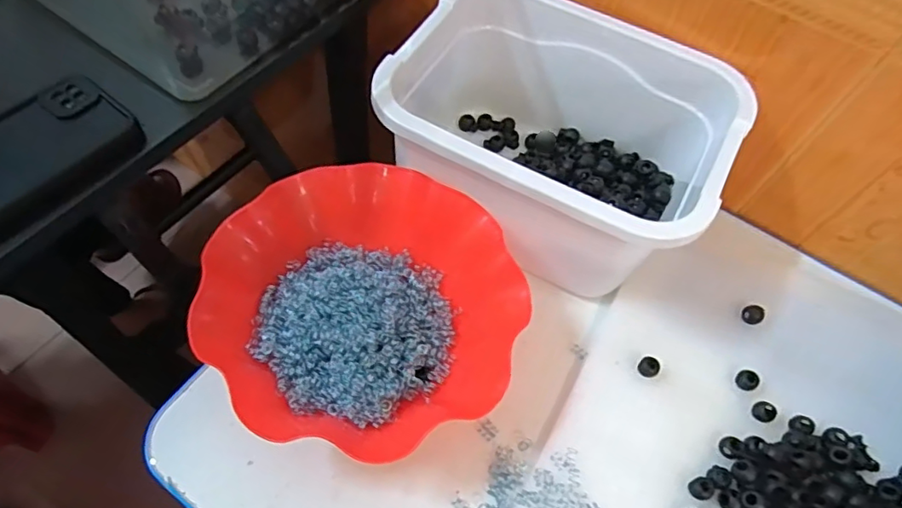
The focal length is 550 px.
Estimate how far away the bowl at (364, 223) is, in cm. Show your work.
Edges: (189, 314), (532, 314)
True size ≈ 25.5 cm
Apparent size = 532 − 189 = 343 px
Depth = focal length × true size / apparent size = 550 × 25.5 / 343 = 40.9 cm
